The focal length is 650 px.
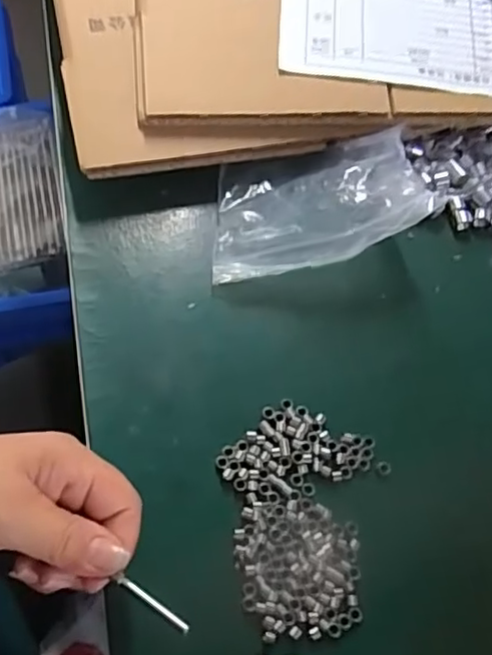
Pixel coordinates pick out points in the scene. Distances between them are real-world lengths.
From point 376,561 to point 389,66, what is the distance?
0.328 m

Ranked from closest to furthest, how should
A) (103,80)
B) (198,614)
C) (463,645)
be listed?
(198,614)
(463,645)
(103,80)

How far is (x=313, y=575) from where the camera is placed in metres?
0.353

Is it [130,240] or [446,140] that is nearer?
[130,240]

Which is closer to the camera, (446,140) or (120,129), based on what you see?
(120,129)

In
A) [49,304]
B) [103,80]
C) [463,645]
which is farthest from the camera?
[49,304]

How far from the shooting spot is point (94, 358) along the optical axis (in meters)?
0.391

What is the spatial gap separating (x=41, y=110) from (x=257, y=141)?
51.8 cm

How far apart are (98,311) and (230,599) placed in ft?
0.616

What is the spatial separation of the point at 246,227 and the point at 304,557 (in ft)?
0.703

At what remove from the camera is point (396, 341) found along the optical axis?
437mm

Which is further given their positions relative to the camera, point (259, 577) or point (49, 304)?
point (49, 304)

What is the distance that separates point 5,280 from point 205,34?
0.460 meters

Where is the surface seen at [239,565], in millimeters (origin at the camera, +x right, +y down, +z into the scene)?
(-4, 129, 350)

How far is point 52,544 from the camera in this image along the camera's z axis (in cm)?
27.7

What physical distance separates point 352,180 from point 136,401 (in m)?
0.188

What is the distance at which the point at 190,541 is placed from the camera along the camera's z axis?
35.0 centimetres

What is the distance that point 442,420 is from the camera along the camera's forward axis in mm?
428

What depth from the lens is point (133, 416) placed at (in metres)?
0.381

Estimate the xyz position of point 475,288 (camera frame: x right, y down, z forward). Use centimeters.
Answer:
(15.2, -2.5, 46.1)

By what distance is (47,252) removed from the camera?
795mm

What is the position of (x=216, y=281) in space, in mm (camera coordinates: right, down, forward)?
(-20, -29, 419)

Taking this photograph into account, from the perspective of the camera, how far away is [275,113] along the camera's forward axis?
437 millimetres
